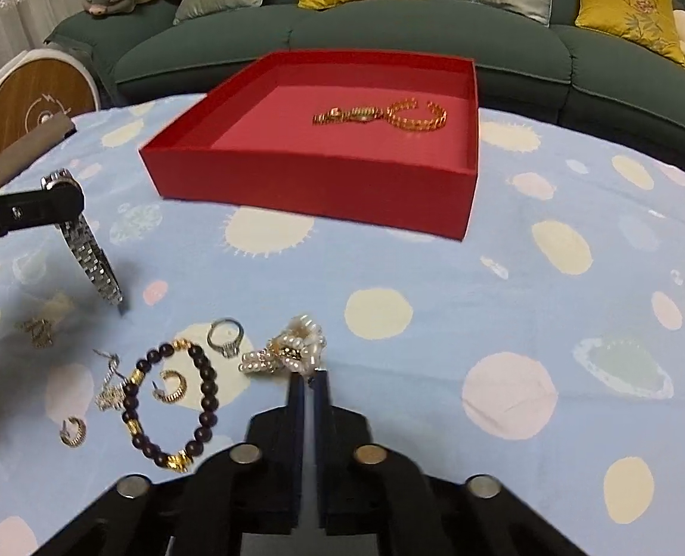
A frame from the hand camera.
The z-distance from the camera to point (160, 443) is 15 centimeters.
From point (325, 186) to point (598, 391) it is 19 centimeters.
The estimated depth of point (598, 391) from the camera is 15 centimeters.
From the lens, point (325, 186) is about 22 centimeters away.
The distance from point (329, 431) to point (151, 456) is 11 centimeters.
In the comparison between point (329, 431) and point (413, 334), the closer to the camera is point (329, 431).
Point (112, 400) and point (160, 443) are 4 centimeters apart.
